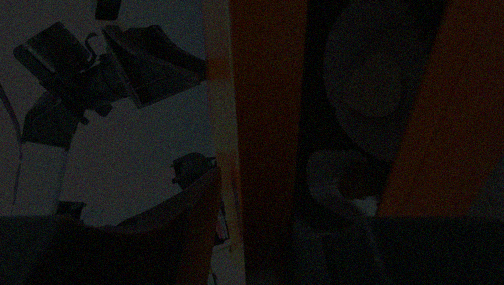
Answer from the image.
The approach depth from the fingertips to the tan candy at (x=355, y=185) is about 1.4 centimetres.
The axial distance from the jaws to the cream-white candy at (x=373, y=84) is 3.3 centimetres.
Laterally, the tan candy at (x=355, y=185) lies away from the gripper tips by 7.8 centimetres to the right.
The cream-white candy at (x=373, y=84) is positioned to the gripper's right.
